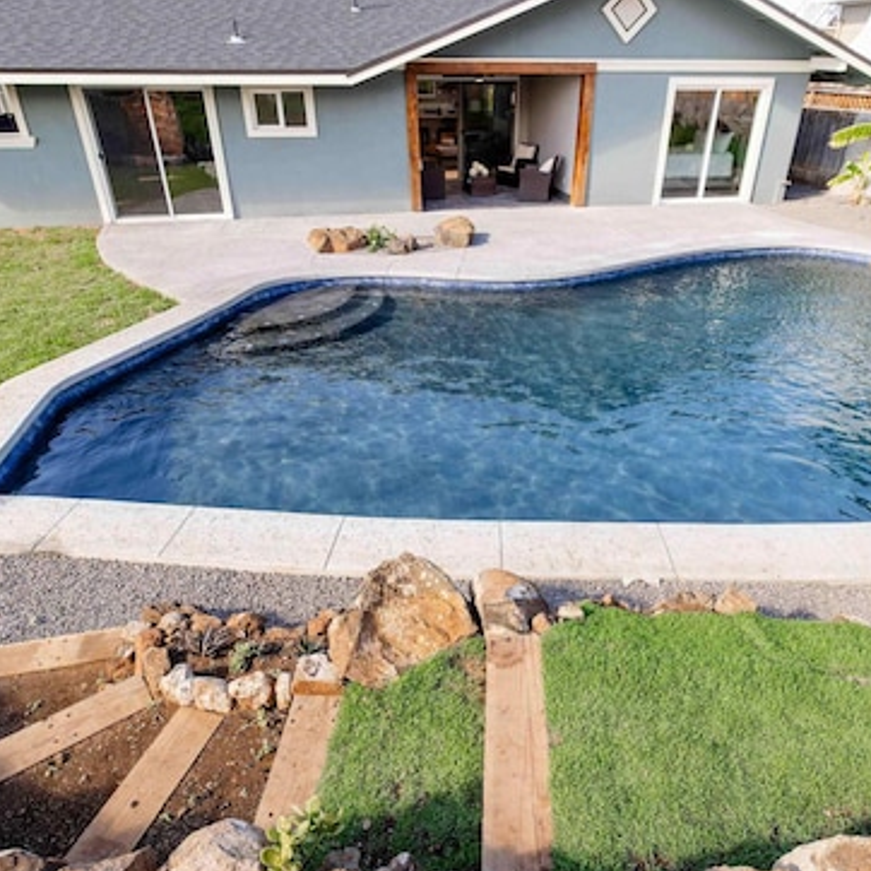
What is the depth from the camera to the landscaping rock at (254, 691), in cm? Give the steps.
Opposite edges: (227, 690), (274, 690)
Actual span across the line of sight ≈ 27.2 cm
Apparent span = 274 - 227 = 47 px
Focal length ≈ 680 px
Distance = focal length × actual span / apparent span = 680 × 27.2 / 47 = 393.5 cm
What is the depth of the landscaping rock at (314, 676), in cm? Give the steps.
Opposite edges: (292, 684), (342, 684)
Actual span across the line of sight ≈ 29.7 cm
Apparent span = 342 - 292 = 50 px
Distance = focal length × actual span / apparent span = 680 × 29.7 / 50 = 403.9 cm
